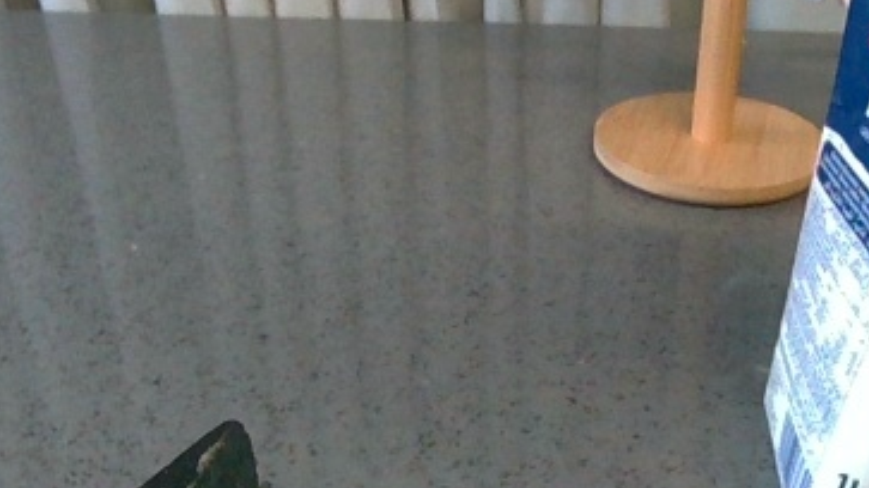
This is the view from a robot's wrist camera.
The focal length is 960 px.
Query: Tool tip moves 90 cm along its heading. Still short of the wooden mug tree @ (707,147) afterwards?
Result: No
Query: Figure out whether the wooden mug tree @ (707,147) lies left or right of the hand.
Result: right
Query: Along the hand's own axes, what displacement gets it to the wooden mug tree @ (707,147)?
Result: Right 7.2 cm, down 14.2 cm, forward 38.0 cm
